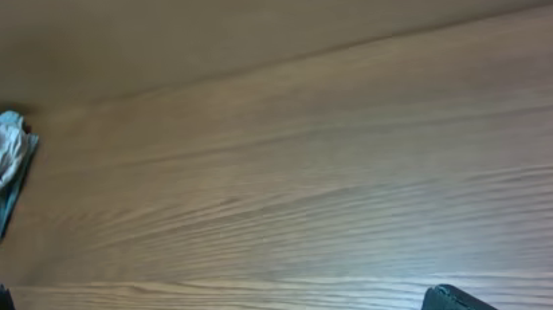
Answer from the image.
**Question:** Please compare the surface at (7, 81) and the surface at (455, 230) and say which is nearer to the camera.
**Answer:** the surface at (455, 230)

**Question:** Depth-wise, which is further back, the surface at (265, 35) or the surface at (38, 145)?
**Answer:** the surface at (38, 145)

**Question:** Is the surface at (478, 58) located more distant from the camera compared to the surface at (10, 200)? Reply YES or NO.
**Answer:** NO

**Question:** Need depth of the surface at (330, 98) from the camera. A rough figure will do. Say it as you would aloud.
**Answer:** twenty-seven inches

**Question:** How far does the surface at (455, 230) sit from the surface at (7, 81)? A rough figure will do. Say it as you would aloud.
**Answer:** thirty-one inches

**Question:** What's the length of the vector from the surface at (265, 35) to the surface at (38, 145)? A rough figure will do. Say it as you would aloud.
**Answer:** twenty inches

